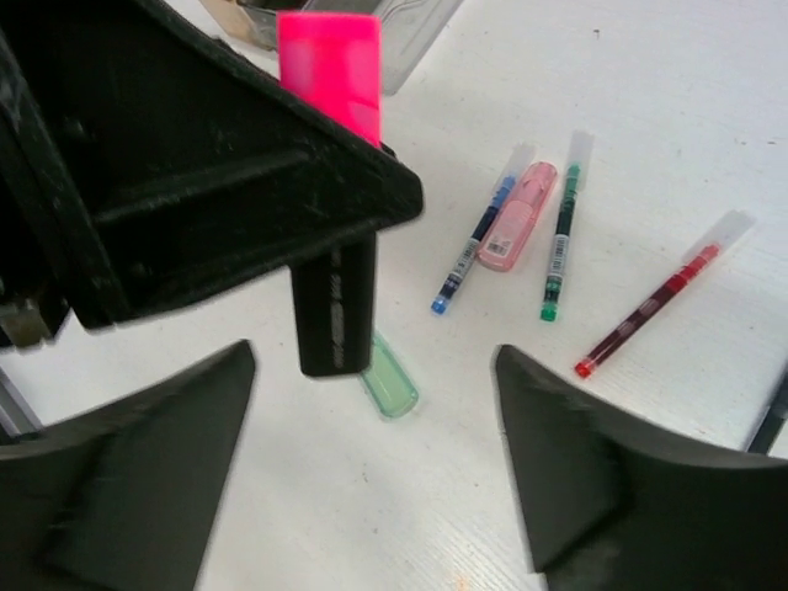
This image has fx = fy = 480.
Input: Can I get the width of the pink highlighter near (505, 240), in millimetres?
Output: 25mm
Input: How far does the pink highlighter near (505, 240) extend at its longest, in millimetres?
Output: 87mm
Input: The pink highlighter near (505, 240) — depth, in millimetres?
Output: 329mm
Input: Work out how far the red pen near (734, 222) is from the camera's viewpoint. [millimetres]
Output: 297mm
